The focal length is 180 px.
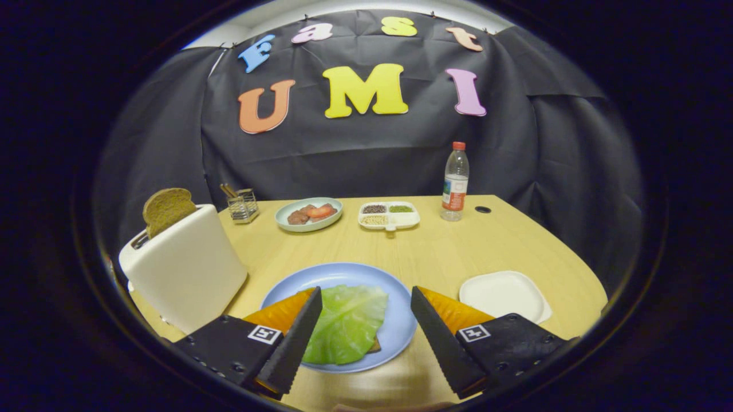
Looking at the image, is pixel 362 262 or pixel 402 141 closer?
pixel 362 262

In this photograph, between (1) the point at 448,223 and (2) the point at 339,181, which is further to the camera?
(2) the point at 339,181

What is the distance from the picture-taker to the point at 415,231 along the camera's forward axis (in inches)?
17.19

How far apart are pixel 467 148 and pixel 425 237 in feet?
1.969

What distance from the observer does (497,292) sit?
203 millimetres

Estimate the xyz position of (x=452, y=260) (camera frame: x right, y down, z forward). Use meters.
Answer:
(0.154, 0.109, 0.317)

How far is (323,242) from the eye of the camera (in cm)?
39.9

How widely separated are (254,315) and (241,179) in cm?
89.1

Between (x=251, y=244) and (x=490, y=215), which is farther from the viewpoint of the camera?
(x=490, y=215)

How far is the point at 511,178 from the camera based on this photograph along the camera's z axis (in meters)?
0.730

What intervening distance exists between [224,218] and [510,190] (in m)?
1.306

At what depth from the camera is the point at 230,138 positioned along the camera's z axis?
63.4cm

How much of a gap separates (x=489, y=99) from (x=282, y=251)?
107.7cm

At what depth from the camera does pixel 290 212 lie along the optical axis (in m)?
0.544

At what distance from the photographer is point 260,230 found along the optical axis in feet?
1.476

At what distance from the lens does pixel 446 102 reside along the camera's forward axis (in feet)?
2.066

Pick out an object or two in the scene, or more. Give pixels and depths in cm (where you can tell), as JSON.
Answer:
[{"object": "cabbage leaf", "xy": [346, 320], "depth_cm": 16.9}, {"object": "toaster", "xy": [186, 269]}]

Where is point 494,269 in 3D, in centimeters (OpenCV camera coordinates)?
(22.7, 12.5, 26.8)
